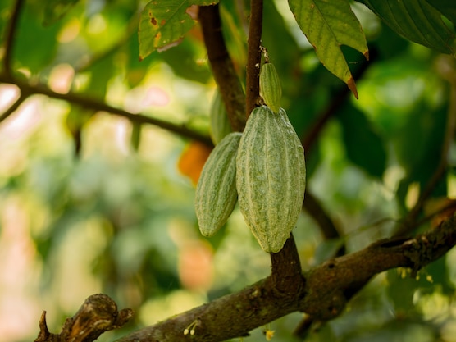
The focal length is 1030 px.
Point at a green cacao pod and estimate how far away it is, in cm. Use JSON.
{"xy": [271, 176], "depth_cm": 112.6}
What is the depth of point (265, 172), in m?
1.128
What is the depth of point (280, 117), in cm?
117.3
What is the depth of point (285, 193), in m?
1.126
